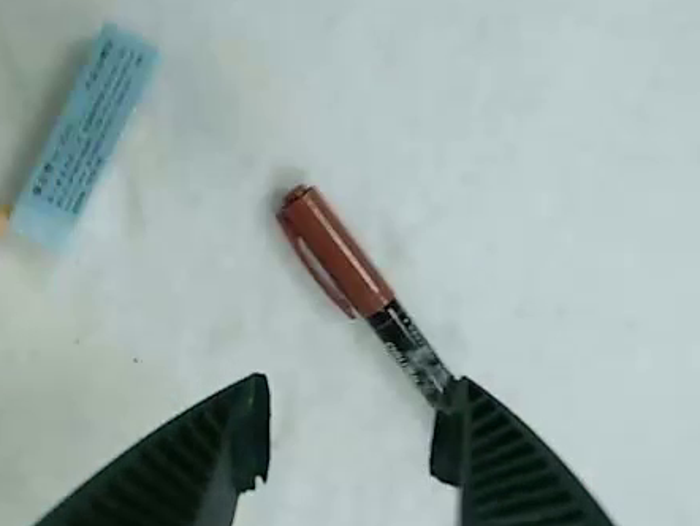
Question: Give me the direct distance from the brown-capped pen @ [358, 285] to the point at [232, 246].
Answer: ~4.1 centimeters

Question: Give me the direct distance from the point at [333, 510] to the point at [243, 16].
Answer: ~15.4 centimeters

Question: Give me the direct distance from the point at [582, 339] to the point at [380, 76].
Answer: ~10.9 centimeters

Question: Give me the direct distance from the point at [57, 232] to the point at [360, 156].
Answer: ~9.3 centimeters

Question: What's the camera depth reading for the point at [57, 232]?
Answer: ~20.3 centimeters

